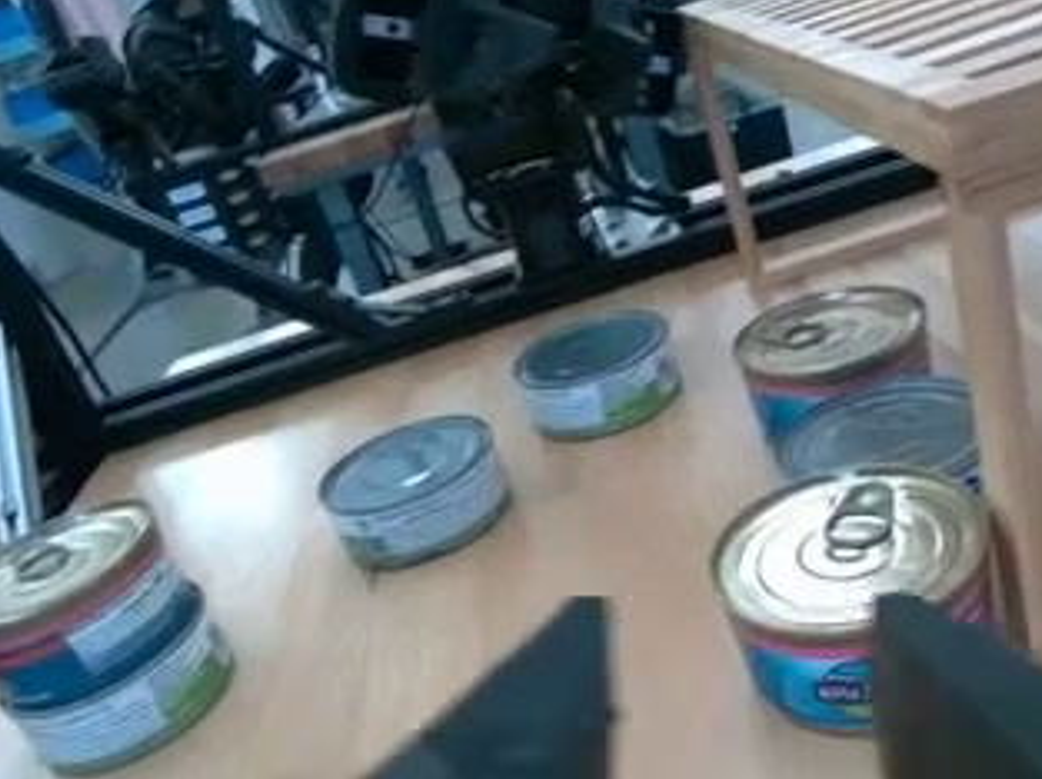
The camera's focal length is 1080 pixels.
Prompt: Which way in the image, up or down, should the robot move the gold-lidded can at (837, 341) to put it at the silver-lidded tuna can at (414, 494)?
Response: Down

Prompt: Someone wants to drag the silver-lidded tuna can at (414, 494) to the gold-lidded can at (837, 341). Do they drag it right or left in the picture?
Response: Right

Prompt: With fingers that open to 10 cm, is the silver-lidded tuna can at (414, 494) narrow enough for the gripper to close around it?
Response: Yes

